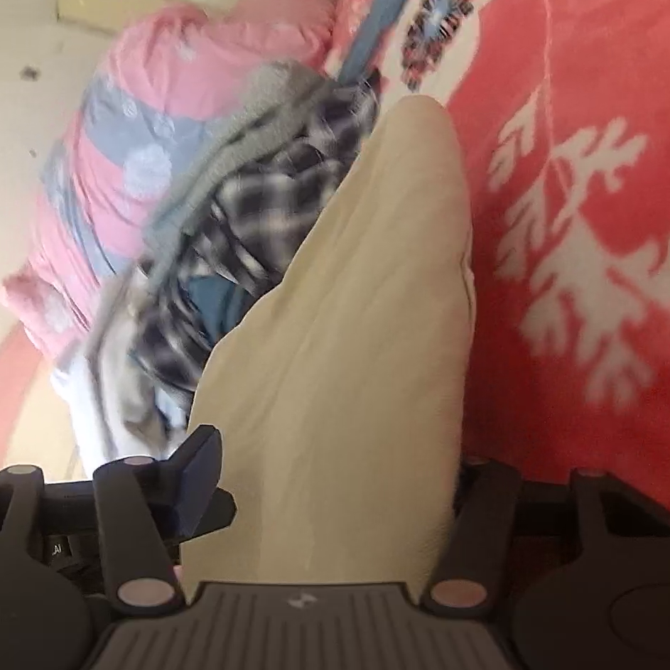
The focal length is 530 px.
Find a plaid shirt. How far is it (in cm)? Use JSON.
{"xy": [263, 212], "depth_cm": 51.2}
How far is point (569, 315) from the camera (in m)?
0.136
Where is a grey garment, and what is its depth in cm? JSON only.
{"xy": [283, 93], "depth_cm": 53.6}
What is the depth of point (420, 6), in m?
0.418
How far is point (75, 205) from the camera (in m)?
1.045
